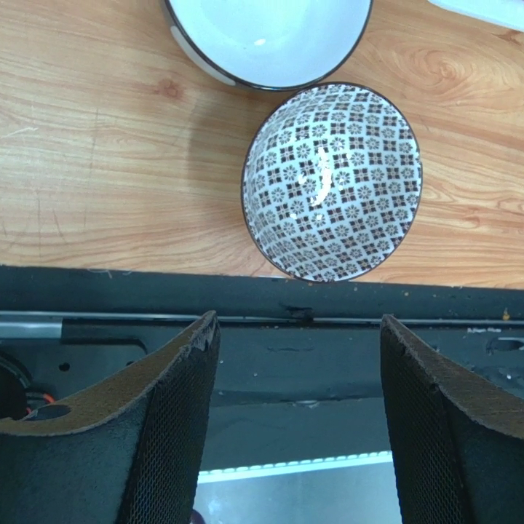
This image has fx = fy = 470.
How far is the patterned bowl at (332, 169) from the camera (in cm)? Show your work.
Physical size ≈ 11.4 cm
Edges: (332, 83), (332, 281)
Size in the image = 281 − 83 = 198 px
Depth = focal length × physical size / size in the image = 470 × 11.4 / 198 = 27.1 cm
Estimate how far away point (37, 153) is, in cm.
27.0
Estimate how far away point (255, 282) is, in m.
0.346
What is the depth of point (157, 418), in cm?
8.5
